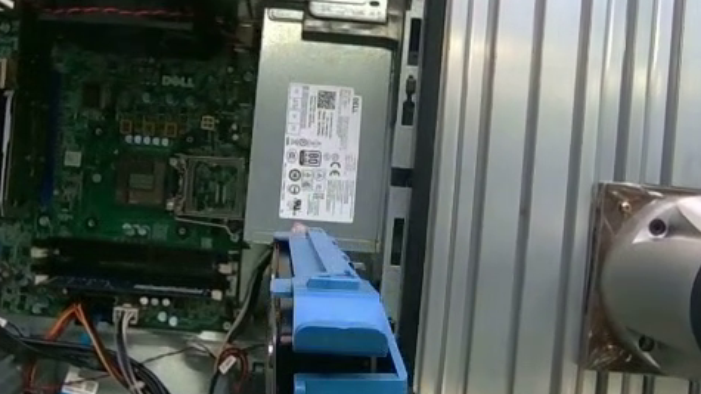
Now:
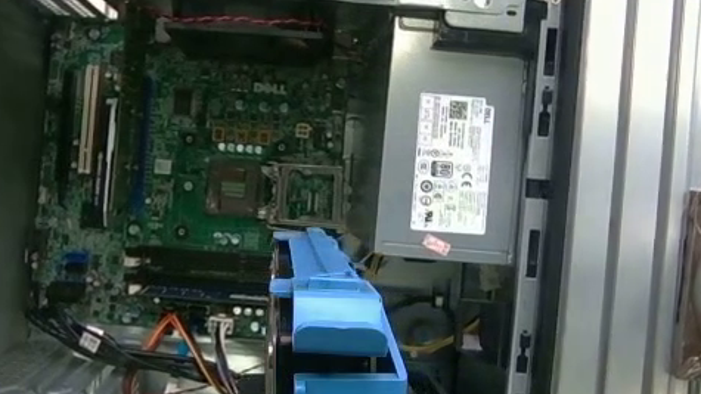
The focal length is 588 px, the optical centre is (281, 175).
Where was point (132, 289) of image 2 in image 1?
[37, 280]
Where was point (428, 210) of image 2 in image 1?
[297, 198]
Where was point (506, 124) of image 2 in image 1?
[374, 114]
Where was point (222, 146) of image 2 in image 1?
[129, 139]
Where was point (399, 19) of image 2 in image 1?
[268, 10]
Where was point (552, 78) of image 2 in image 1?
[416, 68]
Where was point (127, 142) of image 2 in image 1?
[27, 134]
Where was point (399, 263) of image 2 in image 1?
hidden
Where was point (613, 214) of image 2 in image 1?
[522, 206]
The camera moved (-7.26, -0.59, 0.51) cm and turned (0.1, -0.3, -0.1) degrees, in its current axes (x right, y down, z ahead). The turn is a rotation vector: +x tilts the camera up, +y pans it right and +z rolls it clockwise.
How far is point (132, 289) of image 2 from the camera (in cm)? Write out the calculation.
Match in image 1: (37, 280)
Lens distortion: small
Corrected for the turn = (37, 280) rotated by (-0.1, 0.3, 0.1) degrees = (40, 280)
Shift in x = 40 - 132 = -92 px
Pixels from centre = 40 - 281 = -241 px
Depth = (focal length * move right - pixels from centre * move ahead) / shift = (588 * (-7.26) - (-241) * 0.51) / (-92) = (-4268.88 - (-122.91)) / (-92) = -4145.97 / (-92) = 45.1 cm
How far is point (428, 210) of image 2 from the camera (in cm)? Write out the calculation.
Match in image 1: (297, 198)
Lens distortion: small
Corrected for the turn = (297, 198) rotated by (-0.1, 0.3, 0.1) degrees = (300, 199)
Shift in x = 300 - 428 = -128 px
Pixels from centre = 300 - 281 = 19 px
Depth = (focal length * move right - pixels from centre * move ahead) / shift = (588 * (-7.26) - 19 * 0.51) / (-128) = (-4268.88 - 9.69) / (-128) = -4278.57 / (-128) = 33.4 cm
